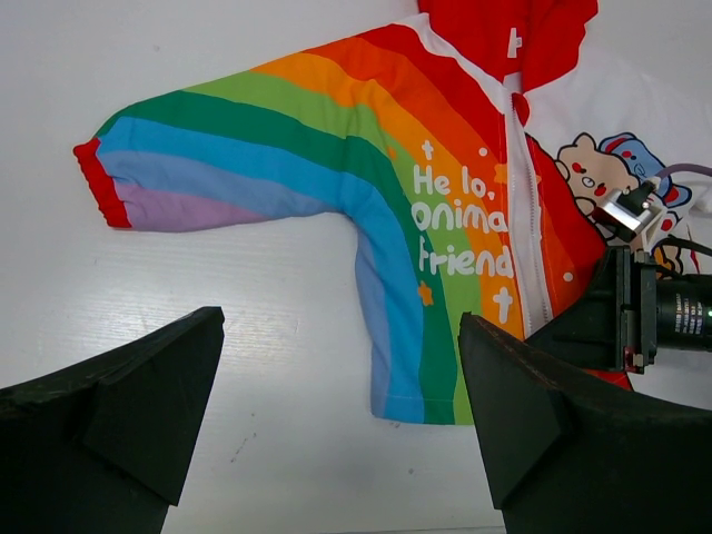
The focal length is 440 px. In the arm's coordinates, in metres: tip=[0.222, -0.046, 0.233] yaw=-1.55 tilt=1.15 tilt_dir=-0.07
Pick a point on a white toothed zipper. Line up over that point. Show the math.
White toothed zipper: at (525, 210)
Where the gripper would land: (292, 358)
Gap right in the picture ≈ 0.223 m
Gap up in the picture ≈ 0.148 m
Picture right, in the arm's axes = (cos(yaw), sin(yaw)) = (cos(-1.55), sin(-1.55)) = (0.021, -1.000)
Picture up, in the arm's axes = (-sin(yaw), cos(yaw)) = (1.000, 0.021)
Move = gap right × picture right + gap up × picture up = 0.223 × (0.021, -1.000) + 0.148 × (1.000, 0.021) = (0.153, -0.220) m
Target = tip + move = (0.222, -0.046) + (0.153, -0.220) = (0.375, -0.266) m
Length of the move = √(0.153² + (-0.220)²) = 0.268 m
Lined up already (within 0.02 m)? 0.268 ≥ 0.02, so no
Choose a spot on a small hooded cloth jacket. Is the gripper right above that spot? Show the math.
Small hooded cloth jacket: at (465, 128)
Where the gripper would land: (292, 358)
Gap right in the picture ≈ 0.159 m
Gap up in the picture ≈ 0.227 m
Picture right, in the arm's axes = (cos(yaw), sin(yaw)) = (cos(-1.55), sin(-1.55)) = (0.021, -1.000)
Picture up, in the arm's axes = (-sin(yaw), cos(yaw)) = (1.000, 0.021)
Move = gap right × picture right + gap up × picture up = 0.159 × (0.021, -1.000) + 0.227 × (1.000, 0.021) = (0.230, -0.154) m
Target = tip + move = (0.222, -0.046) + (0.230, -0.154) = (0.452, -0.200) m
Length of the move = √(0.230² + (-0.154)²) = 0.277 m
Lined up (within 0.02 m)? 0.277 ≥ 0.02, so no
